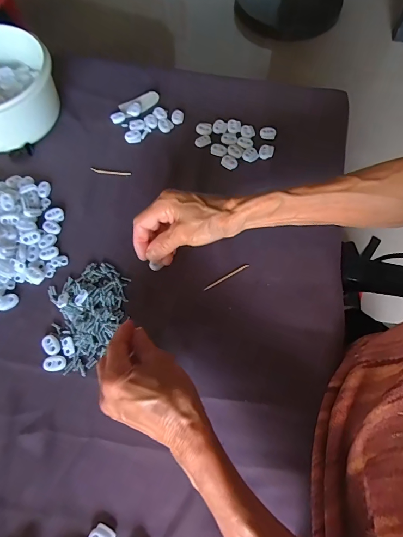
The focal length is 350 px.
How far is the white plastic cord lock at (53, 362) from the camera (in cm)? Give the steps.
Endpoints: (42, 363), (66, 363)
Real size ~ 2.5 cm
Size in the image = 66 - 42 = 24 px
Distance from the camera = focal length * real size / size in the image = 350 * 2.5 / 24 = 36.5 cm
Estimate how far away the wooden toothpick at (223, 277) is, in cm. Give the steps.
Endpoints: (203, 290), (249, 264)
Real size ~ 6.2 cm
Size in the image = sqrt((249 - 203)**2 + (290 - 264)**2) = 53 px
Distance from the camera = focal length * real size / size in the image = 350 * 6.2 / 53 = 40.9 cm
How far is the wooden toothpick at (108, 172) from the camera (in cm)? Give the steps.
Endpoints: (90, 170), (131, 175)
Real size ~ 5.5 cm
Size in the image = sqrt((131 - 90)**2 + (175 - 170)**2) = 41 px
Distance from the camera = focal length * real size / size in the image = 350 * 5.5 / 41 = 47.0 cm
